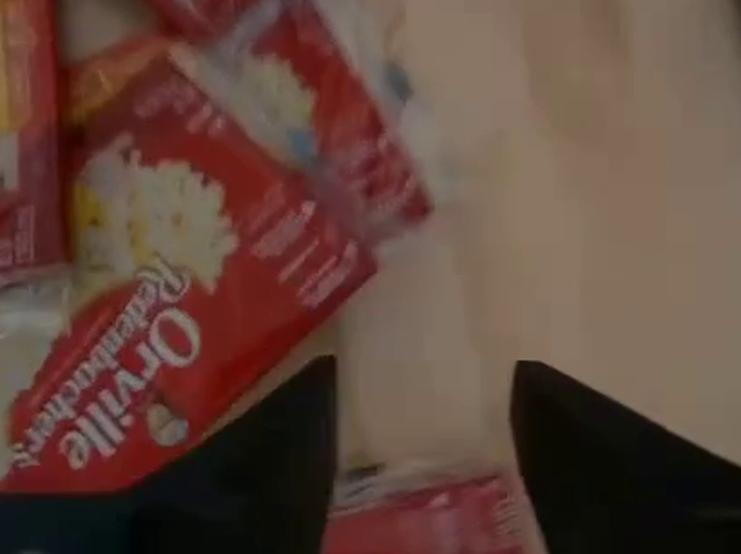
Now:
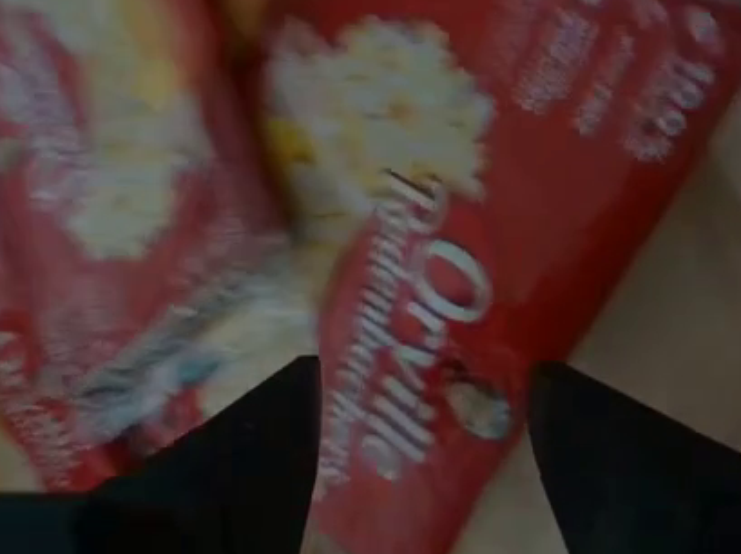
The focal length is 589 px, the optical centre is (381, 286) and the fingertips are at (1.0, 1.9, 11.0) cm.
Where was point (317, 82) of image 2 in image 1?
[128, 180]
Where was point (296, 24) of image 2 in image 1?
[129, 138]
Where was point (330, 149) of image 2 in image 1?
[121, 225]
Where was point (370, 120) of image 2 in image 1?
[156, 219]
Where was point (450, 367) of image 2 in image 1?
[154, 392]
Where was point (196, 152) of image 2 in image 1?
[6, 181]
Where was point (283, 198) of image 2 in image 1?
[69, 243]
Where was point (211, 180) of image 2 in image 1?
[14, 206]
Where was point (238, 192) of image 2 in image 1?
[37, 225]
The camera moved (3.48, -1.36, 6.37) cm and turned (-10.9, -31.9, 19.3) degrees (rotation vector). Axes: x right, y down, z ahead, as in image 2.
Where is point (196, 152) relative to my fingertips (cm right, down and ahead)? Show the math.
Match in image 1: (6, 181)
Lens distortion: small
Corrected for the turn = (6, 181) rotated by (10.9, 31.9, -19.3) degrees = (337, 152)
Shift in x = 337 - 196 = 141 px
Pixels from centre = 337 - 381 = -44 px
Depth = (focal length * move right - pixels from centre * move ahead) / shift = (589 * 3.48 - (-44) * 6.37) / 141 = (2049.72 - (-280.28)) / 141 = 2330 / 141 = 16.5 cm
Right of the camera = (x - centre x) * depth / focal length = (196 - 381) * 16.5 / 589 = -5.2 cm
Down from the camera = (y - centre y) * depth / focal length = (152 - 286) * 16.5 / 589 = -3.8 cm
Offset = (right, down, depth) - fingertips = (-5.2, -3.8, 16.5) - (1.0, 1.9, 11.0) = (-6.2, -5.7, 5.5) cm
Between the fingers? no
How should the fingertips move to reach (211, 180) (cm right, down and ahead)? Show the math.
Match in image 1: (14, 206)
Lens distortion: small
Corrected for the turn = (14, 206) rotated by (10.9, 31.9, -19.3) degrees = (350, 169)
Shift in x = 350 - 211 = 139 px
Pixels from centre = 350 - 381 = -31 px
Depth = (focal length * move right - pixels from centre * move ahead) / shift = (589 * 3.48 - (-31) * 6.37) / 139 = (2049.72 - (-197.47)) / 139 = 2247.19 / 139 = 16.2 cm
Right of the camera = (x - centre x) * depth / focal length = (211 - 381) * 16.2 / 589 = -4.7 cm
Down from the camera = (y - centre y) * depth / focal length = (180 - 286) * 16.2 / 589 = -2.9 cm
Offset = (right, down, depth) - fingertips = (-4.7, -2.9, 16.2) - (1.0, 1.9, 11.0) = (-5.7, -4.8, 5.2) cm
Between the fingers? no
